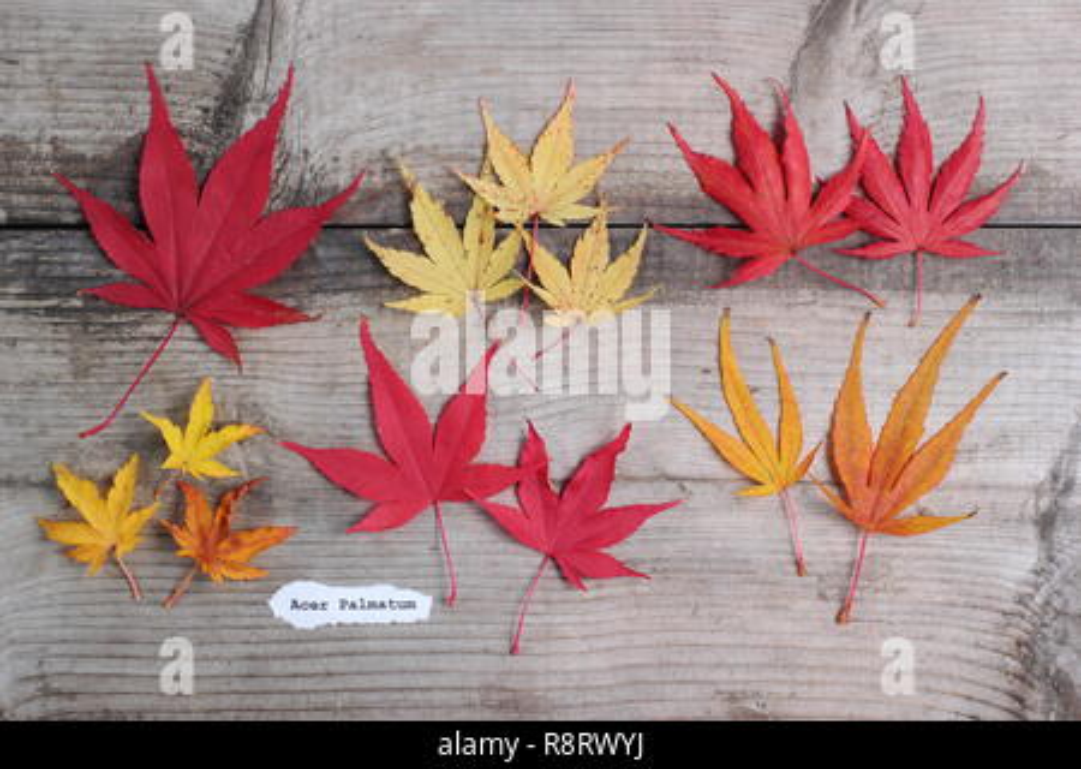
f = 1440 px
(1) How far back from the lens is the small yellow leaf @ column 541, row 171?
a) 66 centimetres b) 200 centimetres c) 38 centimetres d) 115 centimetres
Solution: c
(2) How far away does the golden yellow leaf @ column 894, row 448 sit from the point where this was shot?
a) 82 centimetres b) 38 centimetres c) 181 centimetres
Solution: b
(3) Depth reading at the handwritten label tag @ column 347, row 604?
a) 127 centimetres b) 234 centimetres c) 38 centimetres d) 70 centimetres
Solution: c
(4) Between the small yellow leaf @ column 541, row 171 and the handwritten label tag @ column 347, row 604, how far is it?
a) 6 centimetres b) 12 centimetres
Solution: b
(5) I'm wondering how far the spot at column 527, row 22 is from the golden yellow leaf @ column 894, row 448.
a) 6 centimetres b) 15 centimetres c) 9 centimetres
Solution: b
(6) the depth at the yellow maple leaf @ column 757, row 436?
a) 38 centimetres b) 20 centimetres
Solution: a
